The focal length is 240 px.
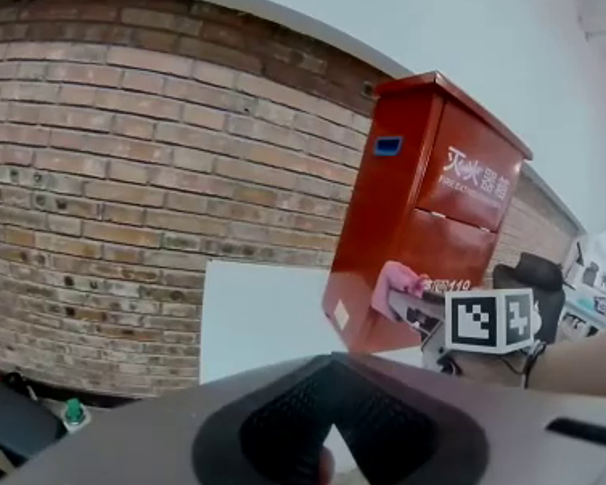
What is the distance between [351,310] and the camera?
1.547ft

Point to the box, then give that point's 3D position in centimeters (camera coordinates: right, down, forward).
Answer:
(420,224), at (20.0, -3.1, 38.5)

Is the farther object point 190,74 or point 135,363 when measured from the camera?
point 135,363

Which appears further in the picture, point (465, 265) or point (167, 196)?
point (167, 196)

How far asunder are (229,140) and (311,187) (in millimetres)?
278

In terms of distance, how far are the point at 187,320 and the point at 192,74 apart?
0.74 metres

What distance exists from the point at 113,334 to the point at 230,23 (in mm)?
1023

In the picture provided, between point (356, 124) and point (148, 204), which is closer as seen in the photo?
point (148, 204)

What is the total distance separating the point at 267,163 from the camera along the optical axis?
67.9 centimetres

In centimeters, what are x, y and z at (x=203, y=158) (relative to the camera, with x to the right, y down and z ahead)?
(-27.3, -22.7, 62.3)

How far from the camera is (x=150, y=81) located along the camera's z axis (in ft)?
1.67

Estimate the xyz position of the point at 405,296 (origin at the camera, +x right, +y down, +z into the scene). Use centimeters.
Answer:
(14.9, 8.0, 33.1)

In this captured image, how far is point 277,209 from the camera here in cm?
73.7

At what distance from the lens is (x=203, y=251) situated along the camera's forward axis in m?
0.71

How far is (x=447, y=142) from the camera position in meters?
0.34

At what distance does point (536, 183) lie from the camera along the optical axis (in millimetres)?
1170

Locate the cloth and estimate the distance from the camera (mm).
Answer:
[386, 285], 375 mm

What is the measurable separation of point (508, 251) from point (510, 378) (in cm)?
160.1

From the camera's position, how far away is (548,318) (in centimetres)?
89.2
